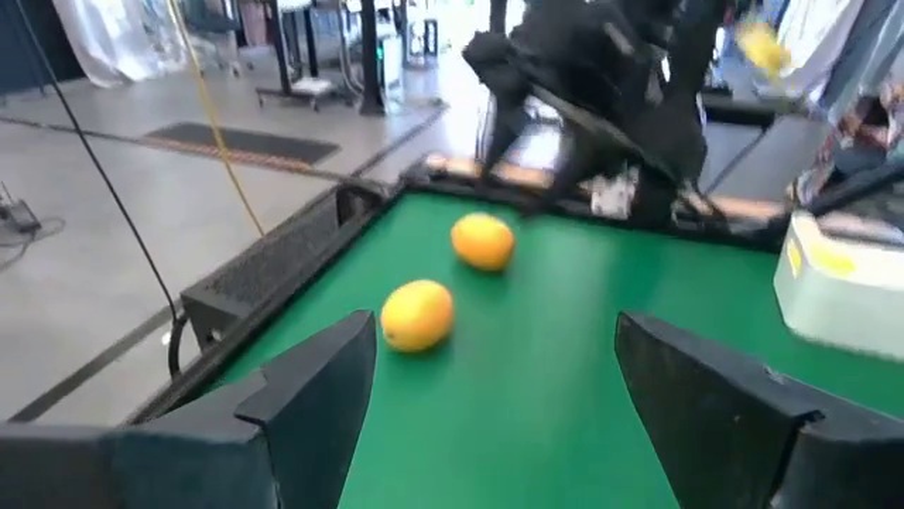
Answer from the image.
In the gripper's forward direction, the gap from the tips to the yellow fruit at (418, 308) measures 26.8 centimetres.
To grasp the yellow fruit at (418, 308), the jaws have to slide left.
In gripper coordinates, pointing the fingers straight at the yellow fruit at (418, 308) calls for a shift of 4.4 centimetres left and 12.3 centimetres down.
